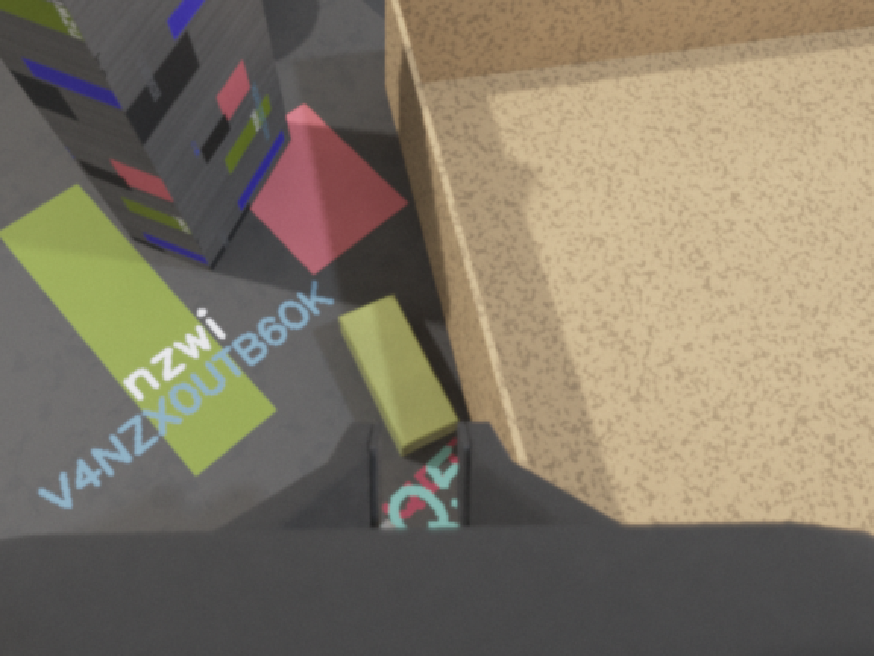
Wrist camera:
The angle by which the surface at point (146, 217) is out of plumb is 0 degrees.
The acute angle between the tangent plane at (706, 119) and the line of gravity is 90 degrees.
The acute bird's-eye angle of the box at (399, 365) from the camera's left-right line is 63 degrees.
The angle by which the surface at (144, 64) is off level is 90 degrees.
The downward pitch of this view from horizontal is 68 degrees.
